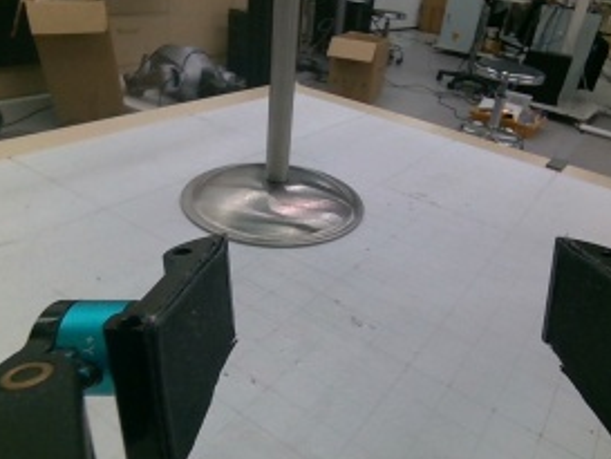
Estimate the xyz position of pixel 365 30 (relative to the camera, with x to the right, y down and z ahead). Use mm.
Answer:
(472, -1531, 3751)

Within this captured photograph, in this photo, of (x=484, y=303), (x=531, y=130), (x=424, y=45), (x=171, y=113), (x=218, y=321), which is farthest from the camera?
(x=424, y=45)

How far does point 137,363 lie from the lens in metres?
0.069

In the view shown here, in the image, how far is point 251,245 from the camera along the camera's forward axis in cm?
34.8

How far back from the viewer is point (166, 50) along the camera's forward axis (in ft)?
8.652

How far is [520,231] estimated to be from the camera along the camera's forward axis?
402 mm

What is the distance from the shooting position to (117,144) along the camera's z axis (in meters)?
0.485

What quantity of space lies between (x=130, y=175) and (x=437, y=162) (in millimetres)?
308

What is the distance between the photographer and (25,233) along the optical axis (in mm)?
337

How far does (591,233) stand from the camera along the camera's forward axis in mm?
408

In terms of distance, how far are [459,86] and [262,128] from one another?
3263 millimetres

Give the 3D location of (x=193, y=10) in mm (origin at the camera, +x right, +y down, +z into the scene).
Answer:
(-666, -1321, 3017)

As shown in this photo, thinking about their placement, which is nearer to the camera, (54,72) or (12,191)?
(12,191)

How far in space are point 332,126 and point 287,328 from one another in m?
0.368

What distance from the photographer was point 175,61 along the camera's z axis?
2.560 metres

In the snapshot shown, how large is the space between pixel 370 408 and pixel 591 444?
0.108 metres

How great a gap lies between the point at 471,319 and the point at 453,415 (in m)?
0.080

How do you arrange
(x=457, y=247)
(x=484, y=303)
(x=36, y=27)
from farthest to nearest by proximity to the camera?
1. (x=36, y=27)
2. (x=457, y=247)
3. (x=484, y=303)

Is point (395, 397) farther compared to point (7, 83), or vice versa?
point (7, 83)

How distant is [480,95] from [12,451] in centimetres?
360.4

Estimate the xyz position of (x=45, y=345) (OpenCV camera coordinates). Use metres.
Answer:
(-0.040, 0.018, 0.077)

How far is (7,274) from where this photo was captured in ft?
0.977

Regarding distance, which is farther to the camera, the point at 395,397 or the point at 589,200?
the point at 589,200
